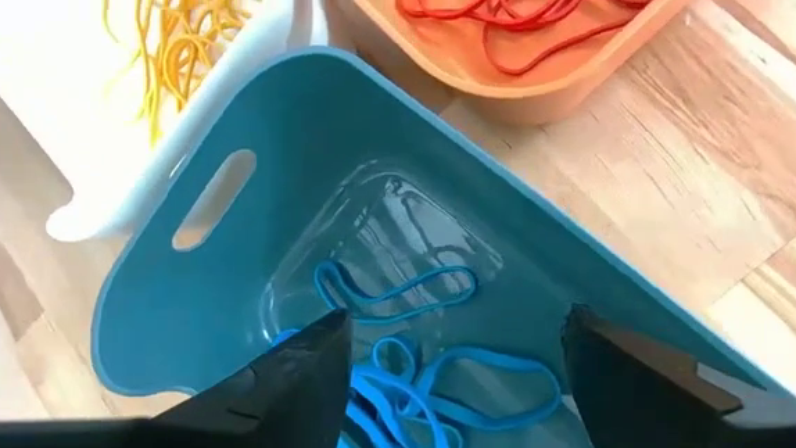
[request] To have my jaws aim straight at the orange basket at [533, 97], which way in my camera view: up or down?
A. down B. up
[reply] B
[request] Is 0.06 metres more than the distance from the fingertips to the teal basket at [376, 193]?
A. Yes B. No
[reply] B
[request] is the orange basket at [533, 97] left of the jaws
A. No B. Yes
[reply] A
